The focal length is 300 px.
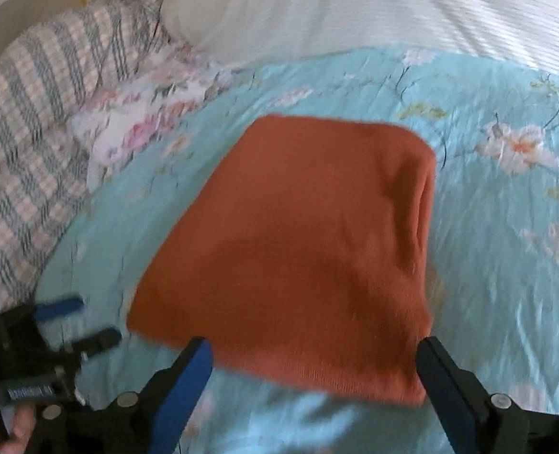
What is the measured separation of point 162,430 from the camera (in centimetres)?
6.5

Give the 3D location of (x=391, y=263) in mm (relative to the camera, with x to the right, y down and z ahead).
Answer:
(72, 23, 179)

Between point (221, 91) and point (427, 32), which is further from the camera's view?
point (221, 91)

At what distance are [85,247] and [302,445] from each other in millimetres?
457

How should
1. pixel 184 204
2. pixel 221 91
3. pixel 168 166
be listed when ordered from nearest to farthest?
pixel 184 204 < pixel 168 166 < pixel 221 91

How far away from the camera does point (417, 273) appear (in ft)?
0.556

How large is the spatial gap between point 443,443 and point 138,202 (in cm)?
49.8

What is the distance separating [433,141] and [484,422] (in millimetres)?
333

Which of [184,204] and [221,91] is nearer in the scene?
[184,204]

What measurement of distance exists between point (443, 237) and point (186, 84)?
0.679m

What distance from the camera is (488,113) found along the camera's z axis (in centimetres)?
30.3

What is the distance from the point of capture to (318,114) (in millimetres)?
429

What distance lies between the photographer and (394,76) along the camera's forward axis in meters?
0.425

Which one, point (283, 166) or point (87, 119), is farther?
point (87, 119)

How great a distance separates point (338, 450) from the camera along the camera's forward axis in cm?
13.2

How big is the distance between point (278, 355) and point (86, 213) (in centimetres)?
55.1

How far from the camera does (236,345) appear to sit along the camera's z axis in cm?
17.6

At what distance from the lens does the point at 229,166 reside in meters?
0.312

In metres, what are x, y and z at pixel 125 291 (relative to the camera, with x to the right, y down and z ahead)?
(-0.180, 0.068, 0.303)

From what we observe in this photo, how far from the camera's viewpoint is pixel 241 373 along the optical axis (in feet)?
0.618

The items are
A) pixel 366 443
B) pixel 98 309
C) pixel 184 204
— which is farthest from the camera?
pixel 184 204

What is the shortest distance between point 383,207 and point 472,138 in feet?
0.626

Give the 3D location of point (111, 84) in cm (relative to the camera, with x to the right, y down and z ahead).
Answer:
(-44.4, -38.1, 61.8)
